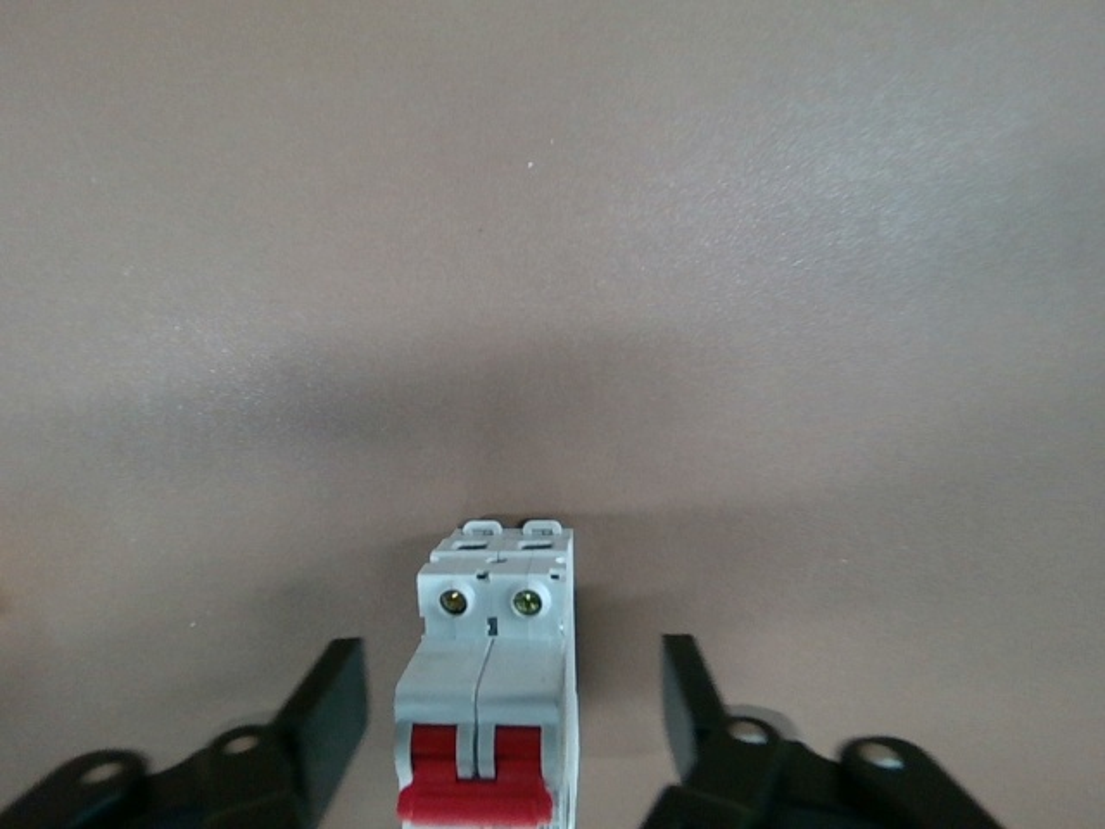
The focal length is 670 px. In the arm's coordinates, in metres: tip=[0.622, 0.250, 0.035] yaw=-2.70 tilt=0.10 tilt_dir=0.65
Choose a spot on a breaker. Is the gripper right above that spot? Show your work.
Breaker: pixel (494, 664)
Where the gripper would land: (512, 660)
Offset right in the image ≈ -0.003 m
Offset up in the image ≈ 0.006 m
Image right, in the arm's axes = (cos(yaw), sin(yaw)) = (cos(-2.70), sin(-2.70)) = (-0.904, -0.427)
Image up, in the arm's axes = (-sin(yaw), cos(yaw)) = (0.427, -0.904)
Move = offset right × image right + offset up × image up = -0.003 × (-0.904, -0.427) + 0.006 × (0.427, -0.904) = (0.005, -0.004) m
New position = tip + move = (0.622, 0.250) + (0.005, -0.004) = (0.627, 0.246) m
Distance to move = √(0.005² + (-0.004)²) = 0.006 m
Lined up (within 0.02 m)? 0.006 < 0.02, so yes
